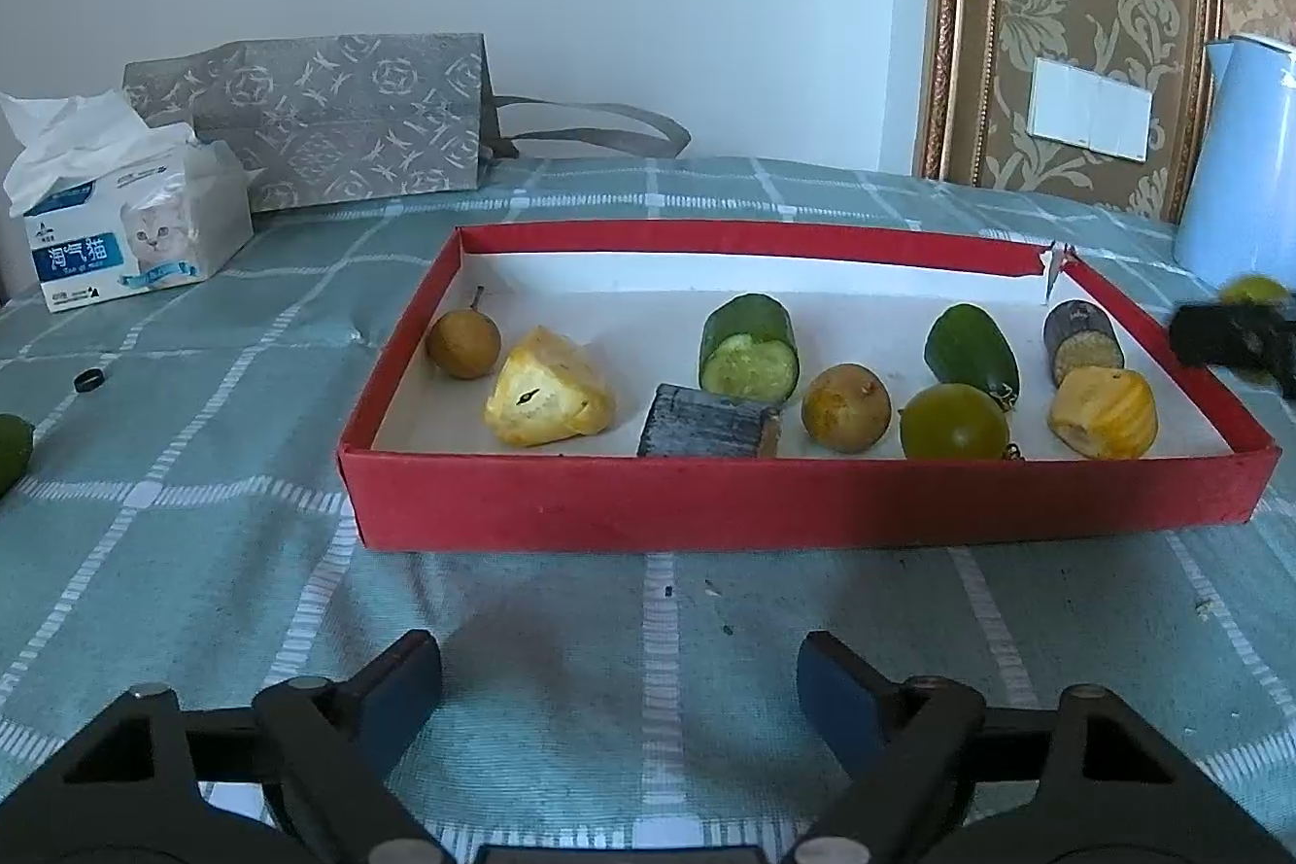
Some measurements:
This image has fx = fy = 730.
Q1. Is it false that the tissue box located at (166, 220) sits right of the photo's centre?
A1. Yes

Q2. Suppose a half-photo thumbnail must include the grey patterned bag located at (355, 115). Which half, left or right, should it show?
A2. Left

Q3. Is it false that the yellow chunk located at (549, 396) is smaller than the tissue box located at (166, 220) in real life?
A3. No

